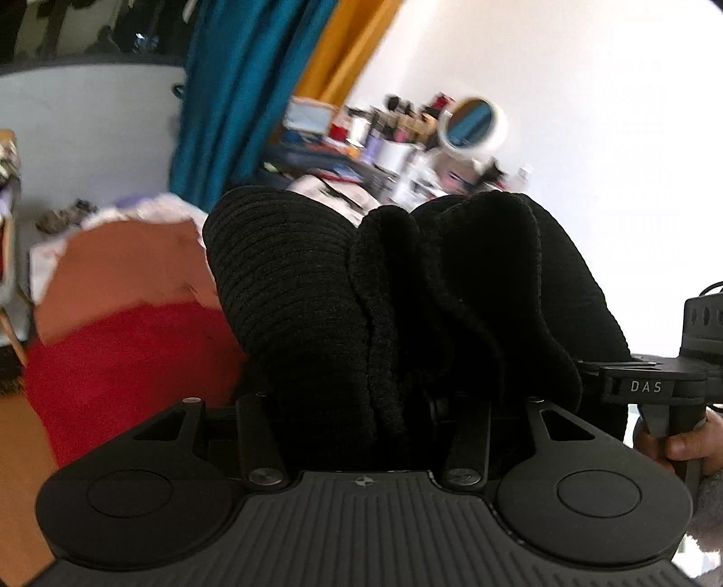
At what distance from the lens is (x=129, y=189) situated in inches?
71.31

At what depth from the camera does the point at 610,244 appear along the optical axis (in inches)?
30.49

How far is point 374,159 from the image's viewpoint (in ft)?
3.113

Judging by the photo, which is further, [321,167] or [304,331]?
[321,167]

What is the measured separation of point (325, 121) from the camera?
3.087 feet

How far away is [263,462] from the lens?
0.216ft

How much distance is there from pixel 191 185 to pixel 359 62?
0.631 meters

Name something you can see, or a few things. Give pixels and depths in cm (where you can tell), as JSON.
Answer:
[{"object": "round mirror", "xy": [470, 122]}, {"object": "red cloth", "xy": [136, 361], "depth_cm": 41.5}, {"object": "black ribbed knit garment", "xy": [316, 289]}, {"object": "rust-brown cloth", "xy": [127, 267], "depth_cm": 56.5}]

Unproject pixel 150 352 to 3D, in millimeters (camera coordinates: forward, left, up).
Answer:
(440, 324, -80)

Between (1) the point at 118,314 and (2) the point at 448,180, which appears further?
(2) the point at 448,180

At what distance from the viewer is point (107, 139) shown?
4.867 ft

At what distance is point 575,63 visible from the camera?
0.704 meters

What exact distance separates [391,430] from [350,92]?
1.109 meters

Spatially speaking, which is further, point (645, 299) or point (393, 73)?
point (393, 73)

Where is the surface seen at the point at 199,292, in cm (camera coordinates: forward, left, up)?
(62.6, 33.0, 1.6)

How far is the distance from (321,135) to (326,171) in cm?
20.2

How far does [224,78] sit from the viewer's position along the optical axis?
0.633m

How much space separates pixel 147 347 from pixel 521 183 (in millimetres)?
948
